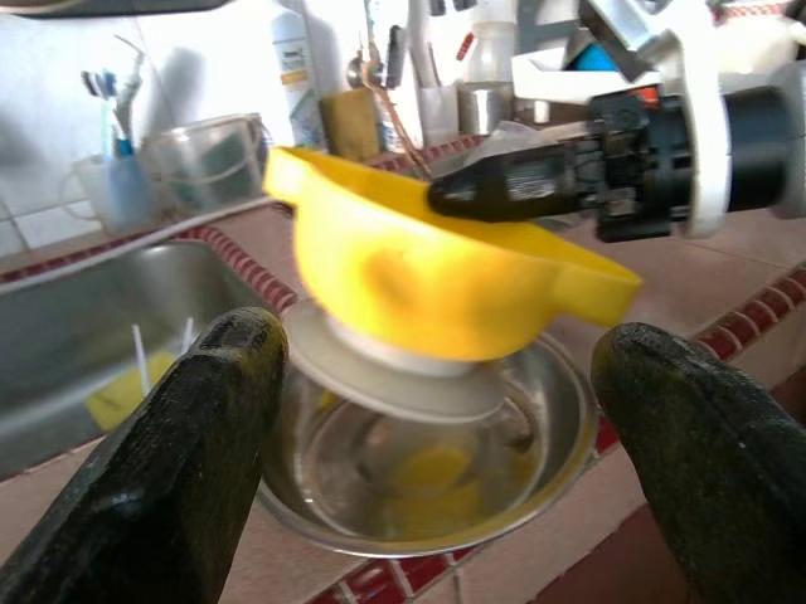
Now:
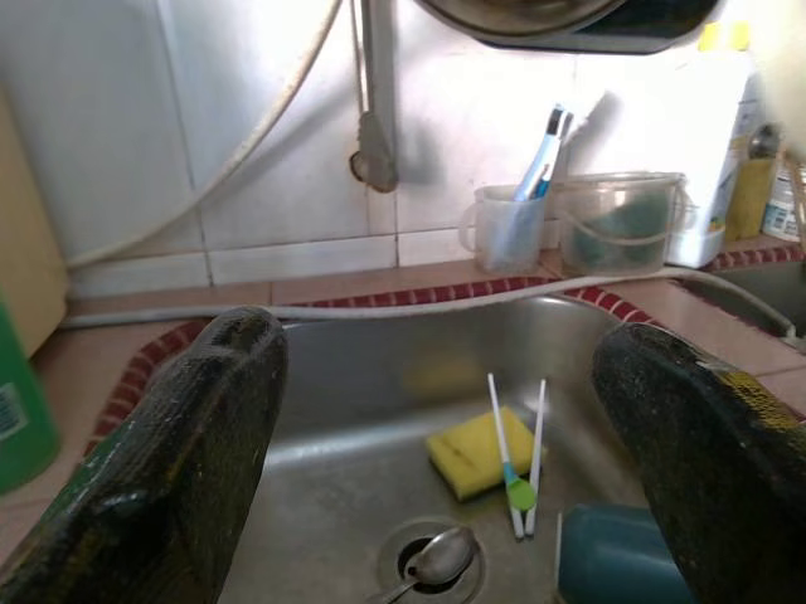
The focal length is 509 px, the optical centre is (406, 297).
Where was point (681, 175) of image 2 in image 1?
[256, 114]
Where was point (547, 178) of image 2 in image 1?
[123, 137]
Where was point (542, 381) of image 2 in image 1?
[189, 319]
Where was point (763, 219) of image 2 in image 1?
[381, 139]
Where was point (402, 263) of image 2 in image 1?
[32, 245]
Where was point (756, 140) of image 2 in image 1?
[352, 73]
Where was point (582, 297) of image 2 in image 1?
[192, 237]
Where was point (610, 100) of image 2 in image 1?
[189, 56]
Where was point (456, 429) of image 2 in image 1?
[111, 384]
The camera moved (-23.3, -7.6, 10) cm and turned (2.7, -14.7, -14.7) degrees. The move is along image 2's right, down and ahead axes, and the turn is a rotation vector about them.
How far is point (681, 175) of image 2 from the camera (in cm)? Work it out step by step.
In image 1: (256, 114)
Lens distortion: small
Without the rotation = (256, 114) rotated by (-2.7, 14.7, 14.7) degrees = (436, 131)
Parallax in x = 436 - 681 = -245 px
Pixels from centre = 436 - 406 = 30 px
Depth = (focal length · move right - pixels from centre · move ahead) / parallax = (509 · (-23.3) - 30 · 10) / (-245) = (-11859.7 - 300) / (-245) = -12159.7 / (-245) = 49.6 cm
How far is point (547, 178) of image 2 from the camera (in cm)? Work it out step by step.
In image 1: (123, 137)
Lens distortion: small
Without the rotation = (123, 137) rotated by (-2.7, 14.7, 14.7) degrees = (317, 132)
Parallax in x = 317 - 547 = -230 px
Pixels from centre = 317 - 406 = -89 px
Depth = (focal length · move right - pixels from centre · move ahead) / parallax = (509 · (-23.3) - (-89) · 10) / (-230) = (-11859.7 - (-890)) / (-230) = -10969.7 / (-230) = 47.7 cm
